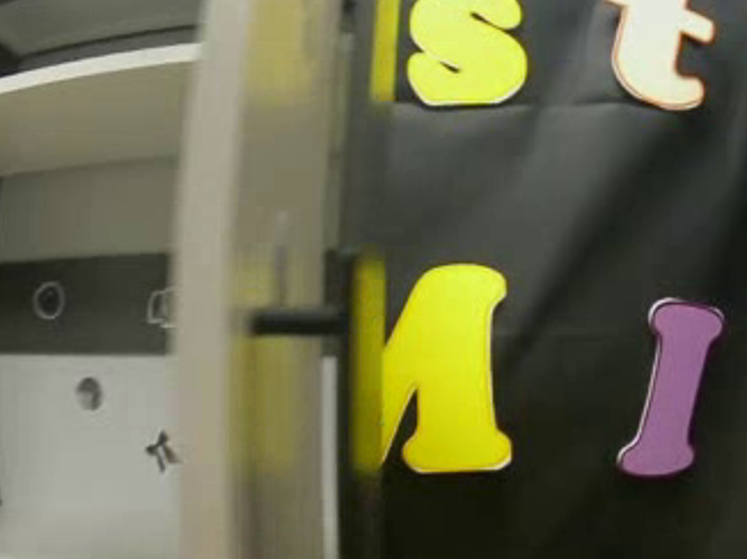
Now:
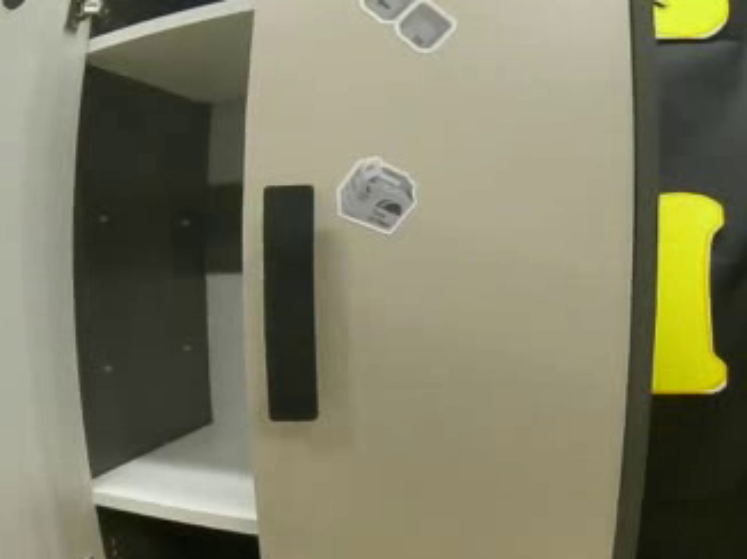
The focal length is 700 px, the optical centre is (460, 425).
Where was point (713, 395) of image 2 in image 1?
[498, 470]
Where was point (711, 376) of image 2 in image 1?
[493, 452]
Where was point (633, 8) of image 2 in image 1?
[362, 68]
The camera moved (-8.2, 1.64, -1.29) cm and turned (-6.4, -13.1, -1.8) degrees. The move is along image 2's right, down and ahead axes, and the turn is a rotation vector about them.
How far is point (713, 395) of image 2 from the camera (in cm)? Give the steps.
In image 1: (498, 470)
Lens distortion: too large to triangulate
Depth ≈ 95.0 cm
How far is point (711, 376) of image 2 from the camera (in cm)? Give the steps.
In image 1: (493, 452)
Lens distortion: too large to triangulate
Depth ≈ 94.5 cm
